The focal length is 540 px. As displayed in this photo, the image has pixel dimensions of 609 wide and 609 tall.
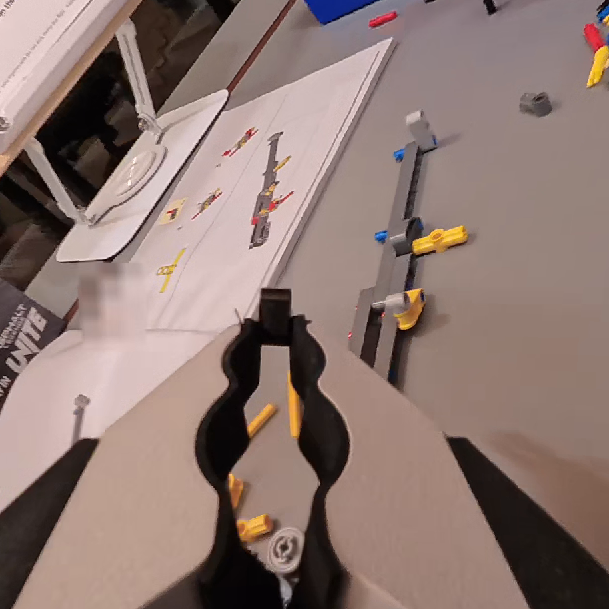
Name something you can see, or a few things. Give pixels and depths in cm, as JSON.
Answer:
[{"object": "long grey beam assembly", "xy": [400, 229], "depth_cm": 26.5}, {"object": "open instruction booklet", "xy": [262, 180], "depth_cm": 41.4}]

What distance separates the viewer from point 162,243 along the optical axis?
0.448 meters

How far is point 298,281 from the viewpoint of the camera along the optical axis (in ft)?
1.029

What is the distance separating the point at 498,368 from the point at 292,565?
0.351ft

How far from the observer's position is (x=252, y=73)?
587 mm

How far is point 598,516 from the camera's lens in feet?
0.499

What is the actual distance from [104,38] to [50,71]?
0.069 m

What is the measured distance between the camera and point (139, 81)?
58.7 centimetres

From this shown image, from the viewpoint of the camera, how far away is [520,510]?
3.12 inches

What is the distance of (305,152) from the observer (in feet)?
1.313

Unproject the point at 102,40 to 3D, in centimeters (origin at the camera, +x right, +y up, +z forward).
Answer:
(-17.0, 21.5, 48.5)

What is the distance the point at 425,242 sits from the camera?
0.261 m

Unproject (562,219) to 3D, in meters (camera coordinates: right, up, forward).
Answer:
(0.105, 0.032, 0.233)
